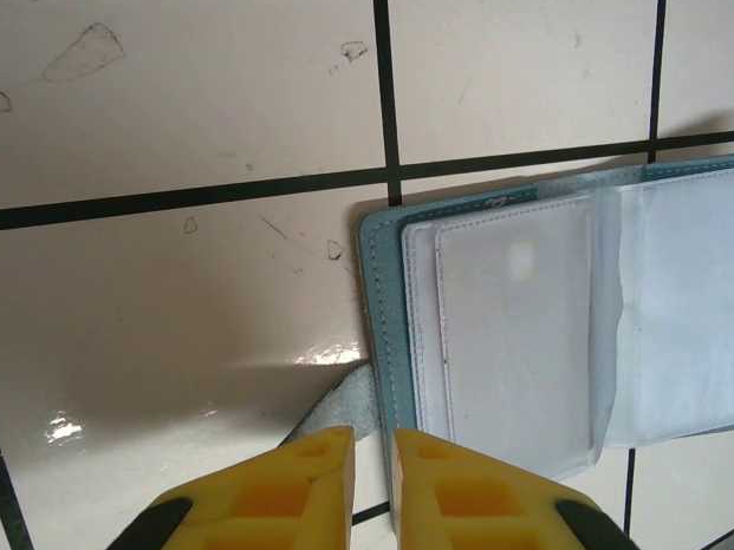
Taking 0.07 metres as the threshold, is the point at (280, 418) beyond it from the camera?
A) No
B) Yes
B) Yes
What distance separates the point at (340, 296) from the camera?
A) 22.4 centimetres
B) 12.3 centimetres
B) 12.3 centimetres
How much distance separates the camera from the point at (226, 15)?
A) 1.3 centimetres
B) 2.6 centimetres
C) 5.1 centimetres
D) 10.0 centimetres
D) 10.0 centimetres
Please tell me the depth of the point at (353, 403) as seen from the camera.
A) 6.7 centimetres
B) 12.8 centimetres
B) 12.8 centimetres
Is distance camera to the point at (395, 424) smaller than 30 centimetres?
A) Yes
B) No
A) Yes
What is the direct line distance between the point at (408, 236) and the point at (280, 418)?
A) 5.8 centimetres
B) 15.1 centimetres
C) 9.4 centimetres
A) 5.8 centimetres
